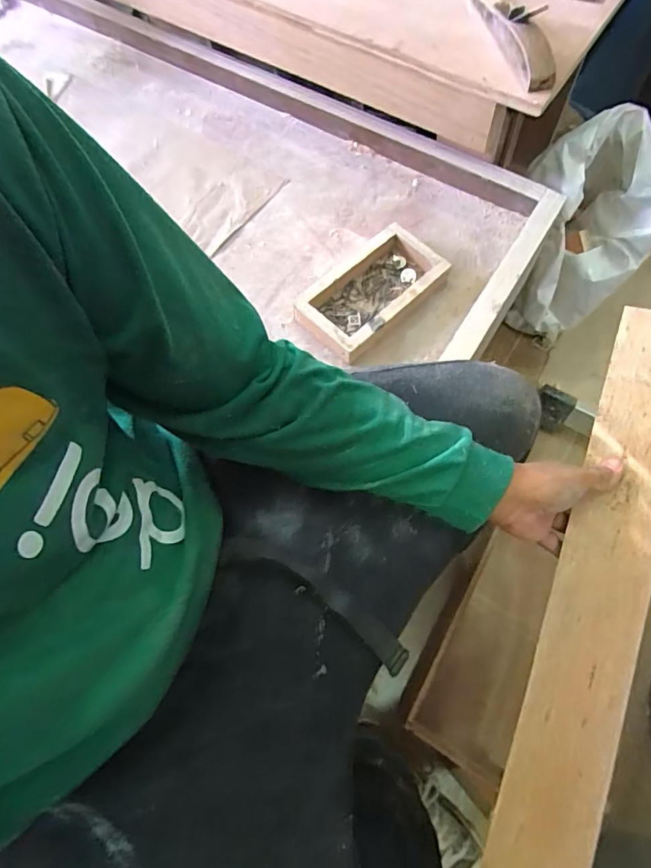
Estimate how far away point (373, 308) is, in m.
0.694
